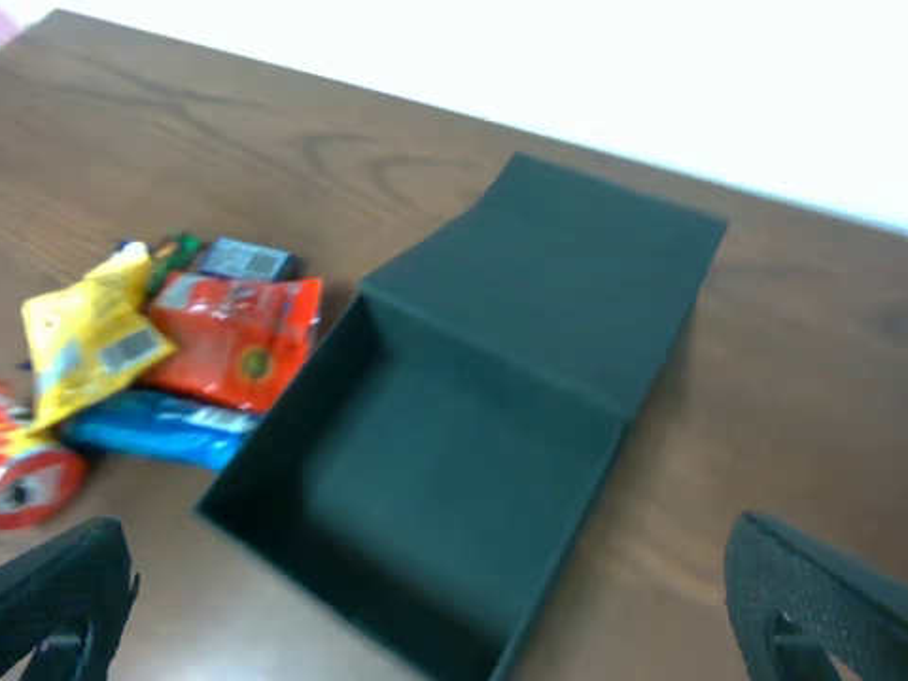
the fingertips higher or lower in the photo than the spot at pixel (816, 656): higher
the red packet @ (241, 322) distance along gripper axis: 36 cm
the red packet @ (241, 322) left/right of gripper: left
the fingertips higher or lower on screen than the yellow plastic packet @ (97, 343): lower
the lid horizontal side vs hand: right
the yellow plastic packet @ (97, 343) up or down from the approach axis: down
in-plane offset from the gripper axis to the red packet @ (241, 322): 14 cm left, then 11 cm down
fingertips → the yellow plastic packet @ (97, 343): 43 cm
